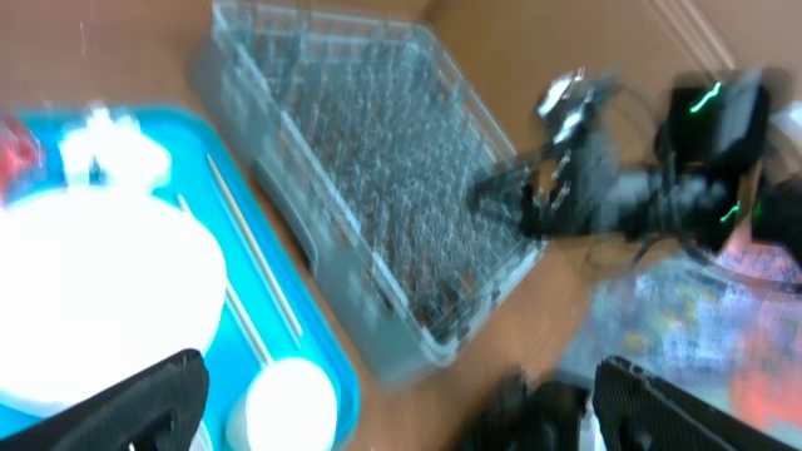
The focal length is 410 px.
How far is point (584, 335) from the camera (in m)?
1.011
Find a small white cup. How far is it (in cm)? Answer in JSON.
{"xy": [282, 419], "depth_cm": 31.7}
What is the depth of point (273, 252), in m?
0.469
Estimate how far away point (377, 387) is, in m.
0.482
